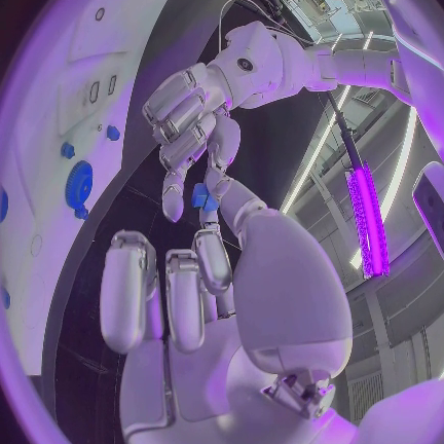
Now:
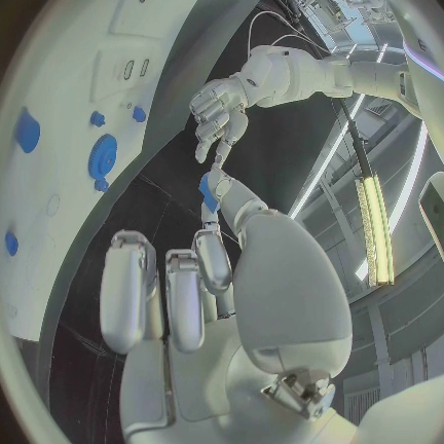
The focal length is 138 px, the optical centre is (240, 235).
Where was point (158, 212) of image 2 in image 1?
[148, 222]
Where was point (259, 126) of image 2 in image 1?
[245, 125]
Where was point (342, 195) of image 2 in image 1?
[333, 185]
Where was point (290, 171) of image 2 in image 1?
[279, 166]
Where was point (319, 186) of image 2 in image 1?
[309, 178]
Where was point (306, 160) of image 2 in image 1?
[295, 154]
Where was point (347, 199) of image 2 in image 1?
[339, 189]
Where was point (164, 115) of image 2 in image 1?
[143, 126]
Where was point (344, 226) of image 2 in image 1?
[337, 216]
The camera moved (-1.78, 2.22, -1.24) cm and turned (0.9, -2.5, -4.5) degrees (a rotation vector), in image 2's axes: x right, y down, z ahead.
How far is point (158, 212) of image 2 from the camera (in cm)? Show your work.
Match in image 1: (148, 222)
Lens distortion: too large to triangulate
Estimated depth ≈ 77.9 cm
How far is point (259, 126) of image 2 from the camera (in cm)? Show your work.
Match in image 1: (245, 125)
Lens distortion: too large to triangulate
Estimated depth ≈ 85.8 cm
